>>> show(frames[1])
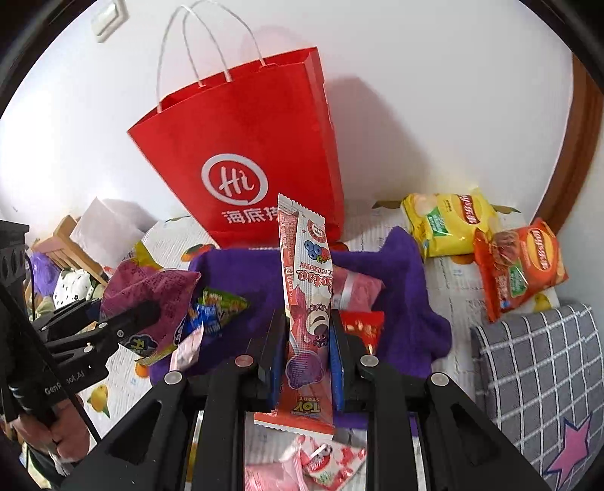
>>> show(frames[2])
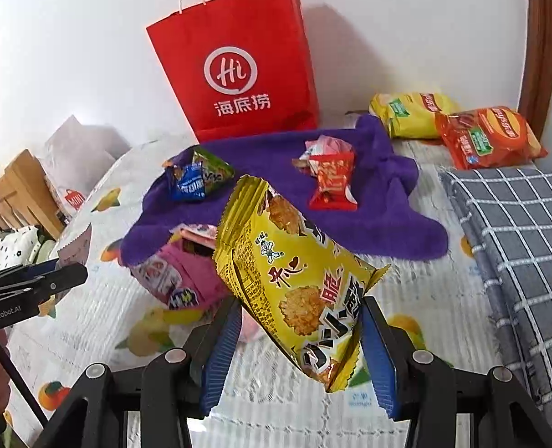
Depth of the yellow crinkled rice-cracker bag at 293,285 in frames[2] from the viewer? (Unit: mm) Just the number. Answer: 105
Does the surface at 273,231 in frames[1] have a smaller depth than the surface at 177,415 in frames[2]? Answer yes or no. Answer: no
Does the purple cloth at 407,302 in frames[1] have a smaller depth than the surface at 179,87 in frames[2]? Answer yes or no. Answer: yes
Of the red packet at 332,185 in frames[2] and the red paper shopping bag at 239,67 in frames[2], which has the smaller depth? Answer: red packet
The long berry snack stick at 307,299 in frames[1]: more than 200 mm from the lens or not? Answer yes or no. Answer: no
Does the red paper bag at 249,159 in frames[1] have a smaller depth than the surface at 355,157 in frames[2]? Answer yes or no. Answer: yes
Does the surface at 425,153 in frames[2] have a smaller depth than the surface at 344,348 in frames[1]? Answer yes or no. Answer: no
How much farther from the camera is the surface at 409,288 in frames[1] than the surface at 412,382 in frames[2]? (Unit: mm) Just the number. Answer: 197
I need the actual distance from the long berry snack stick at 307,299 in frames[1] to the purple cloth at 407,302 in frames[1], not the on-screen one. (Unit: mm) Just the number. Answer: 196
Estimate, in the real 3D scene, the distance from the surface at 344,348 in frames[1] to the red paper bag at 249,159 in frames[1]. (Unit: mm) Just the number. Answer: 215
